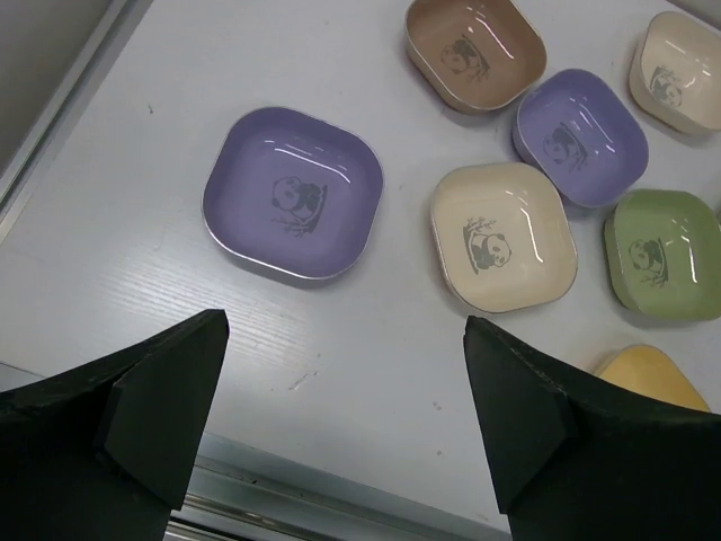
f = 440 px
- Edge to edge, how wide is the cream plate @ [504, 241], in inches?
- ~5.3 inches
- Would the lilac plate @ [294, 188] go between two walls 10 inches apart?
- Yes
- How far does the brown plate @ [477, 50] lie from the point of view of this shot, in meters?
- ~0.495 meters
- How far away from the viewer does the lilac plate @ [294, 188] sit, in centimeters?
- ~40.8 centimeters
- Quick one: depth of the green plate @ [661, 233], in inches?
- ~19.8 inches
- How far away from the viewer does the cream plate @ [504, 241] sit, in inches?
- ~17.7 inches
